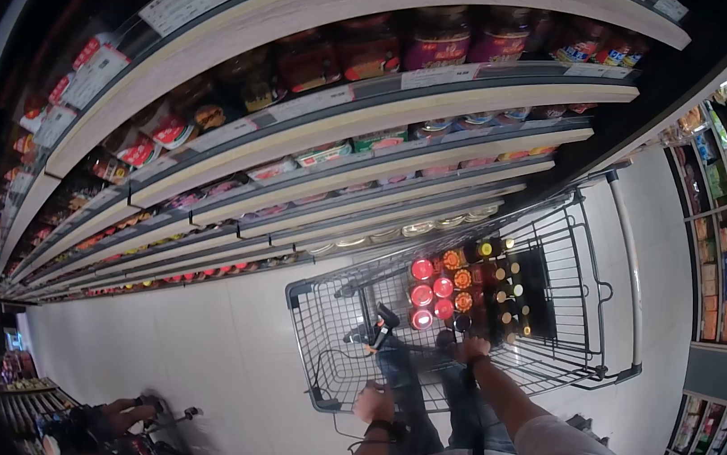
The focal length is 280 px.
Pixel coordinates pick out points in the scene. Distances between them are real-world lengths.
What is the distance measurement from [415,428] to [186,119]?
2.760ft

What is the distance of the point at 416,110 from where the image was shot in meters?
0.293

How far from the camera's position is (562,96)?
0.923ft

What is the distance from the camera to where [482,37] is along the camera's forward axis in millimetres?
224

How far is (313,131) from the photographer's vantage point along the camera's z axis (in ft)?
0.983

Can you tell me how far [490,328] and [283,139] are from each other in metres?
0.757

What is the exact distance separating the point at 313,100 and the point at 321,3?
14.8 cm

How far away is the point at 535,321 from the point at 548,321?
0.046 metres

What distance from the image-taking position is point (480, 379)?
0.522 m

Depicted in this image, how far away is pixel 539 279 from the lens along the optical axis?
24.92 inches

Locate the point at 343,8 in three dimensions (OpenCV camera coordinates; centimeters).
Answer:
(-1.5, -14.7, 14.3)

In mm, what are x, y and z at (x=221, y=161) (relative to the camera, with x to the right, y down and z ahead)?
(-179, -82, 308)

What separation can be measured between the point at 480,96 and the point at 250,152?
11.21 inches

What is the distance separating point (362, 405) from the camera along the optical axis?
552 mm

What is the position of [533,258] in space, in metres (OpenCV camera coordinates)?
(0.462, 0.087, 0.649)

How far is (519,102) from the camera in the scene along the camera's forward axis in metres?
0.290

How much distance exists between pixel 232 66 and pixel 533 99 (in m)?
0.366

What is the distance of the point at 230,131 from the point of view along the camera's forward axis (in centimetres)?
28.9
